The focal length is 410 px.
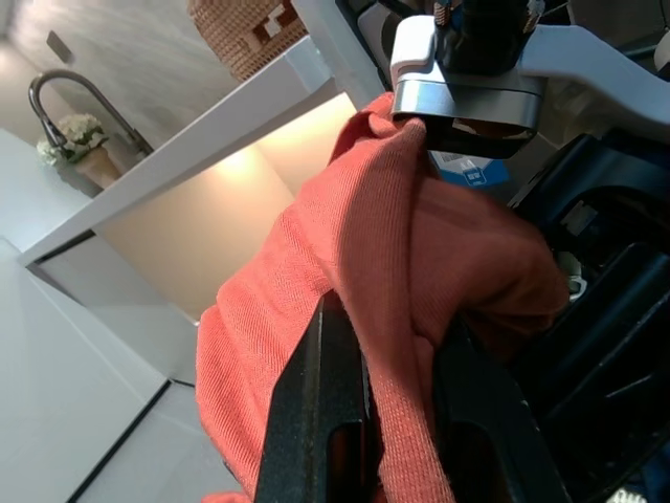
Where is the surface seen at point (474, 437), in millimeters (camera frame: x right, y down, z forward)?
(24, 31, 69)

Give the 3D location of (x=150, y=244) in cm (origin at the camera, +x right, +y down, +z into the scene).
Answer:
(-40.1, -2.2, 90.2)

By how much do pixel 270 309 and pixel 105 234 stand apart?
97.2 cm

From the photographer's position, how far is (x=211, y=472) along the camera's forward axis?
1081 mm

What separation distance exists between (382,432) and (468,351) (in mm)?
24

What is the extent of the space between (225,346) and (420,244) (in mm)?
65

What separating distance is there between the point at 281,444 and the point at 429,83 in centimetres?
9.6

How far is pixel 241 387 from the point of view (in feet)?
0.37

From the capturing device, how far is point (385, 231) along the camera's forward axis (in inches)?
3.52

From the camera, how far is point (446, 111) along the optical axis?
0.11 meters

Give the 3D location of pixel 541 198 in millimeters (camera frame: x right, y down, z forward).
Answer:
(63, -17, 122)

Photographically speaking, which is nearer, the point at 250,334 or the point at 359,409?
the point at 359,409

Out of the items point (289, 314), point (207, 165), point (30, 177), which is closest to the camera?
point (289, 314)

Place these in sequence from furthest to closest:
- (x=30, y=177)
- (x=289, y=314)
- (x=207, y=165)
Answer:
(x=30, y=177) → (x=207, y=165) → (x=289, y=314)

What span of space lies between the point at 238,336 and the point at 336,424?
0.05 m

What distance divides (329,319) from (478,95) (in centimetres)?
7.2

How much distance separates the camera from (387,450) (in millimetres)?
76

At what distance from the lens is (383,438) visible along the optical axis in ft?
0.26

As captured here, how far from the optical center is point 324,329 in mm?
90

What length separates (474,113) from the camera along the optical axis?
0.11m

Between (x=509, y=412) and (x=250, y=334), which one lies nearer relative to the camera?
(x=509, y=412)

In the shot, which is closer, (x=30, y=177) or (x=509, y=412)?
(x=509, y=412)

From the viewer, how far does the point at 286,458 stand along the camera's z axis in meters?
0.07
